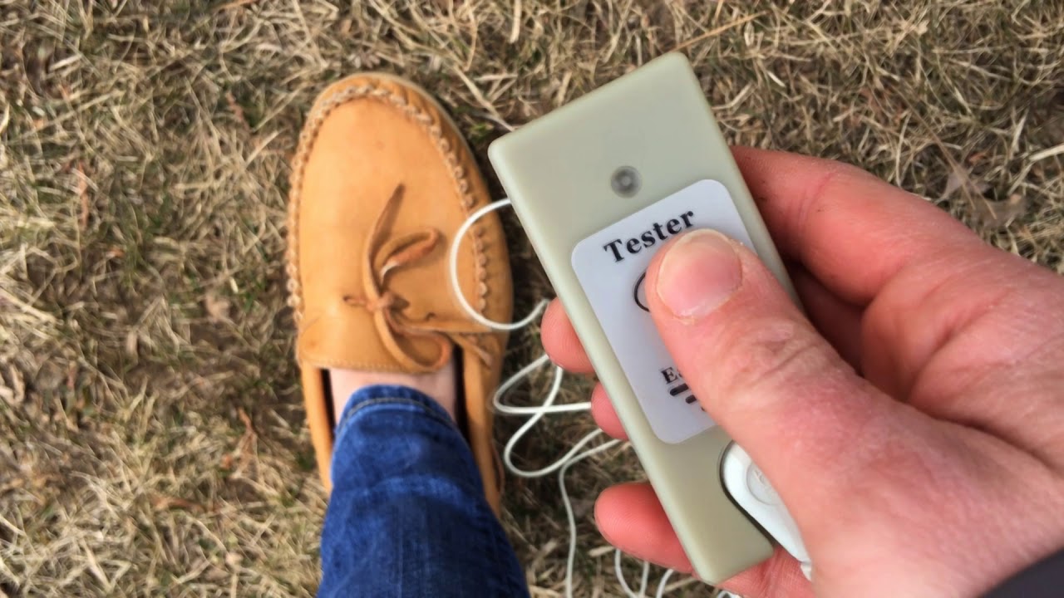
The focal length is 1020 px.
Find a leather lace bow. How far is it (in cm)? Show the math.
Location: (397, 306)
Edges: (373, 222), (441, 366)
Size in pixels = √((441 - 373)² + (366 - 222)²) = 159 px
Physical size ≈ 6.7 cm
Depth = focal length · physical size / size in pixels = 1020 · 6.7 / 159 = 43.0 cm
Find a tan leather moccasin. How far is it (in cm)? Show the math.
Location: (392, 256)
Edges: (361, 76), (495, 507)
Size in pixels = √((495 - 361)² + (507 - 76)²) = 451 px
Physical size ≈ 19.1 cm
Depth = focal length · physical size / size in pixels = 1020 · 19.1 / 451 = 43.2 cm
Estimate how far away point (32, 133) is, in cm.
43.6
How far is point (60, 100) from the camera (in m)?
0.434
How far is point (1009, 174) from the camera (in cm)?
43.0
